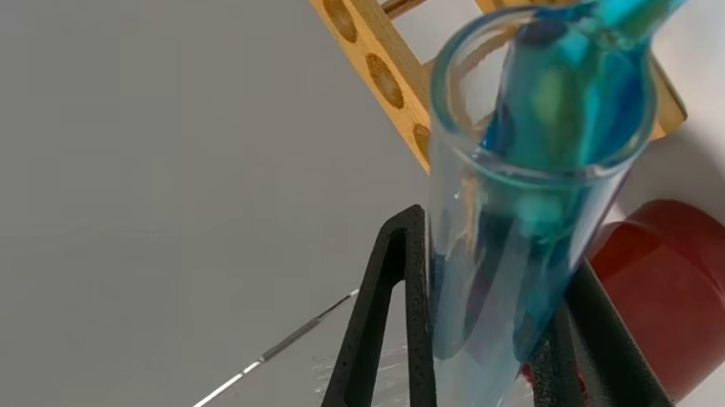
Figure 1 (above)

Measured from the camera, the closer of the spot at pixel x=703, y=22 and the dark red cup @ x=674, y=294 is the spot at pixel x=703, y=22.
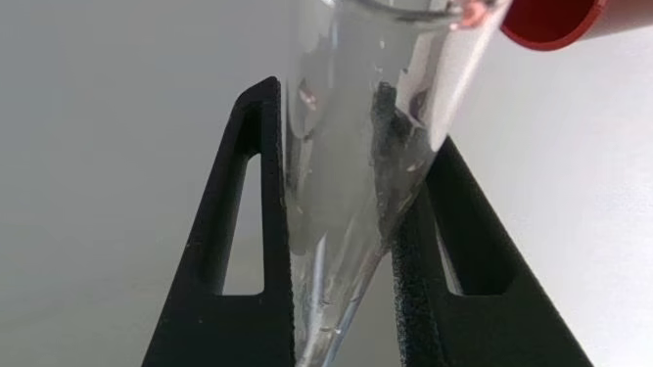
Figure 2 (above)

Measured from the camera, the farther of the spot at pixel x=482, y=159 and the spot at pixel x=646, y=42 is the spot at pixel x=482, y=159.
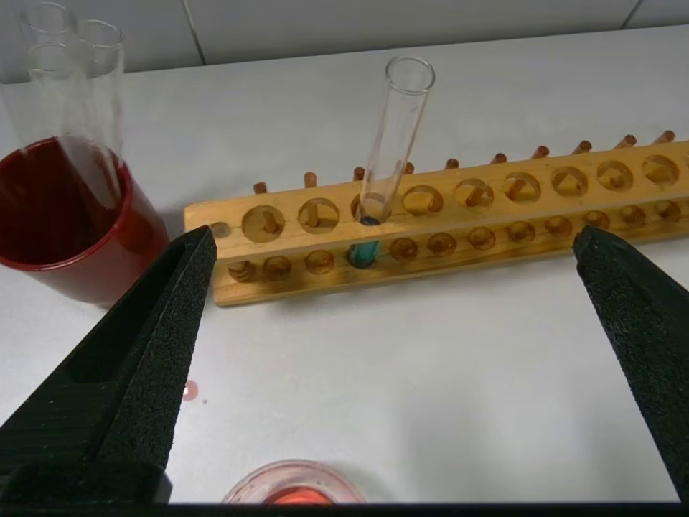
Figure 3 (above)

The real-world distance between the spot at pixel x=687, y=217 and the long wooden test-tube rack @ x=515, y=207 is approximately 0.201 m.
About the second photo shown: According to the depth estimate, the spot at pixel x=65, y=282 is 0.520 m from the camera.
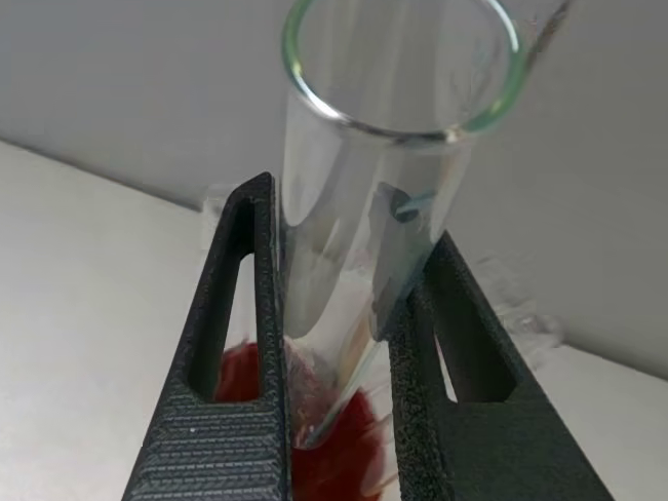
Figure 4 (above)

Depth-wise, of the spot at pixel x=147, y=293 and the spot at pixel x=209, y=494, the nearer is the spot at pixel x=209, y=494.
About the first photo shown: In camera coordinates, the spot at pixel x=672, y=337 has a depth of 0.228 m.
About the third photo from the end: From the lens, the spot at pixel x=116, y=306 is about 0.566 m away.
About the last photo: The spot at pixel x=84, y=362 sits 0.342 m from the camera.
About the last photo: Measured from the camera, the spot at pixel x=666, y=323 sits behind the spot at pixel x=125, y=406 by 0.113 m.
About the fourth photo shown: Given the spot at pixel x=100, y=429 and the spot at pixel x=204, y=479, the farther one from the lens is the spot at pixel x=100, y=429.
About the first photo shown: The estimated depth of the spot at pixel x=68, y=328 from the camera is 0.402 m.
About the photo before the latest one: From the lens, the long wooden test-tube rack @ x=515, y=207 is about 0.260 m away.
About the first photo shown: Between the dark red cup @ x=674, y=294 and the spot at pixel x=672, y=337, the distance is 0.017 m.
